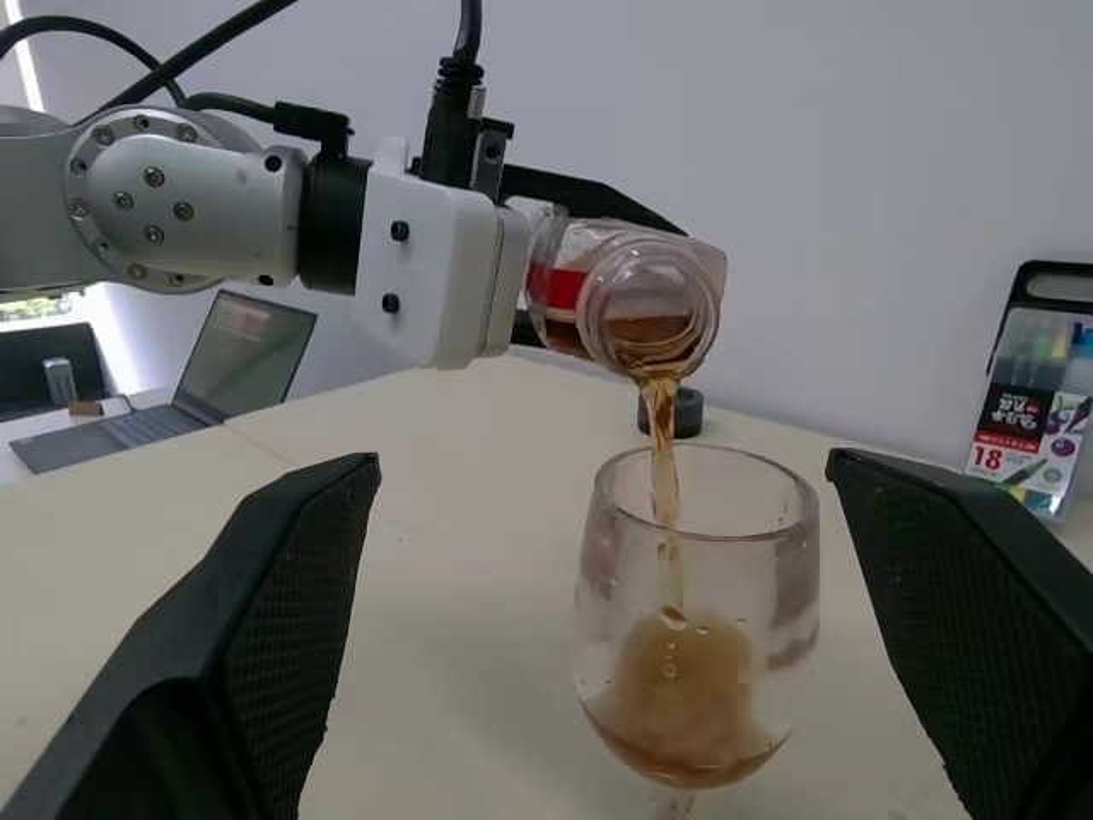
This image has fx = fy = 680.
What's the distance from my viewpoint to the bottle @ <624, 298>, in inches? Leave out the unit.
6.6
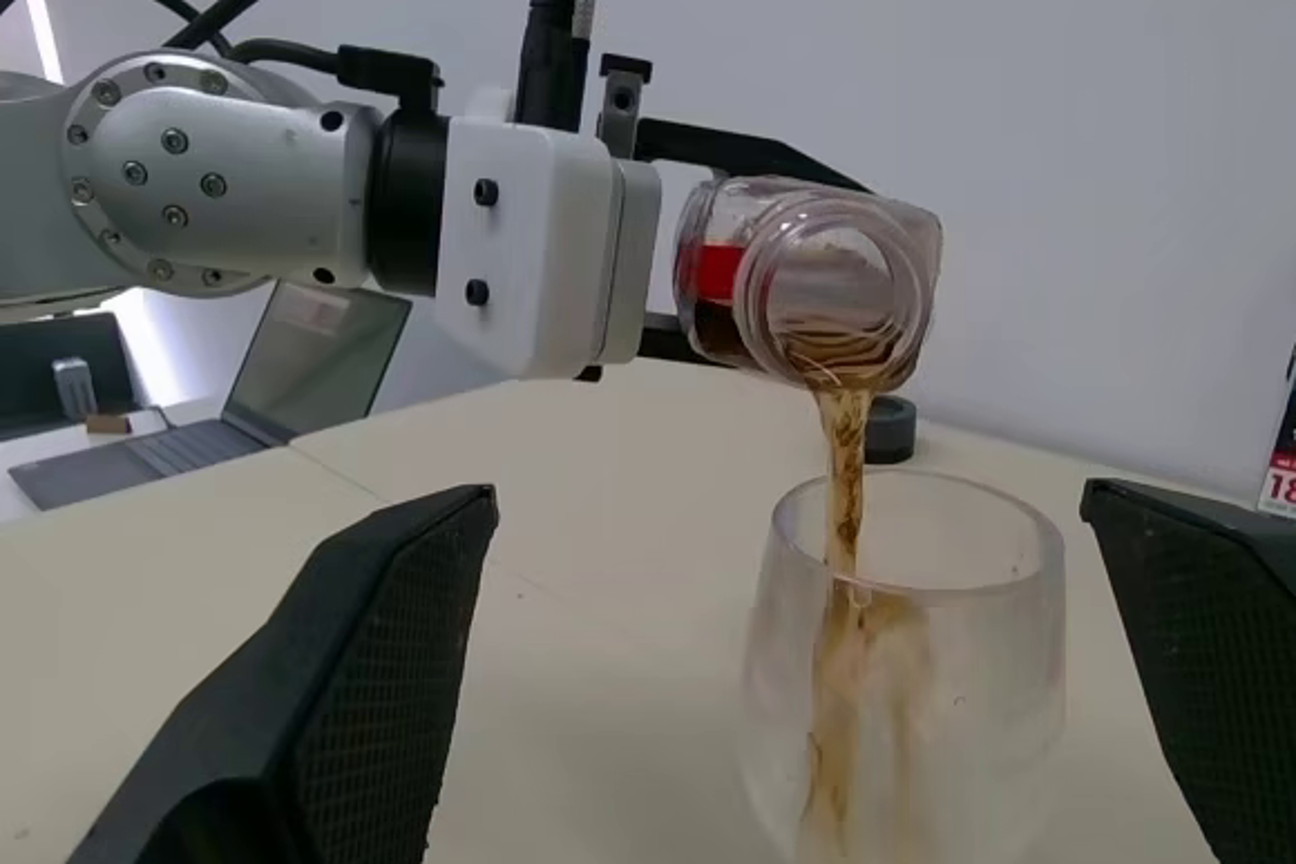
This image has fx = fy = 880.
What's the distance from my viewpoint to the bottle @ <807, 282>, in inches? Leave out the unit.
6.6
